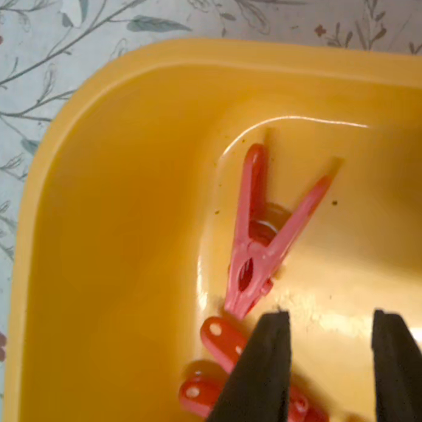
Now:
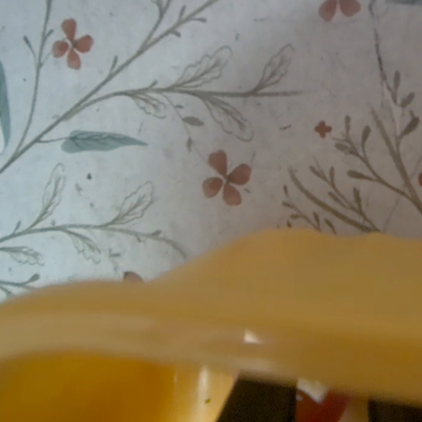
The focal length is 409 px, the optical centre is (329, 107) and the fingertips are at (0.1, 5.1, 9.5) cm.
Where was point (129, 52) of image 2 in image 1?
out of view
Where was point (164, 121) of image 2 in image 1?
[207, 14]
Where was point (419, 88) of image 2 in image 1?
[389, 8]
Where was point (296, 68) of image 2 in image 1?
out of view
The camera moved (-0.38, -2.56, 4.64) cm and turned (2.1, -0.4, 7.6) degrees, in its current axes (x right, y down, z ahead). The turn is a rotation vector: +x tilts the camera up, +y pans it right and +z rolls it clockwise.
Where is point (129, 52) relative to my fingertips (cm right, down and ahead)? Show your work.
Match in image 1: out of view, so can't triangulate
Estimated depth ≈ 12.3 cm
Right of the camera ≈ -6.0 cm
Down from the camera ≈ -1.5 cm
From the fingertips = (right, down, depth) - fingertips = (-6.0, -1.5, 12.3) - (0.1, 5.1, 9.5) = (-6.1, -6.6, 2.8) cm
Between the fingers? no
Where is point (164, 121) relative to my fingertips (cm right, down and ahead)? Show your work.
Match in image 1: (207, 14)
Lens distortion: small, but non-square pixels can throw off triangulation
Estimated depth ≈ 12.0 cm
Right of the camera = (x - centre x) * depth / focal length = (164 - 329) * 12.0 / 409 = -4.8 cm
Down from the camera = (y - centre y) * depth / focal length = (121 - 107) * 12.0 / 409 = 0.4 cm
From the fingertips = (right, down, depth) - fingertips = (-4.8, 0.4, 12.0) - (0.1, 5.1, 9.5) = (-4.9, -4.7, 2.5) cm
Between the fingers? no
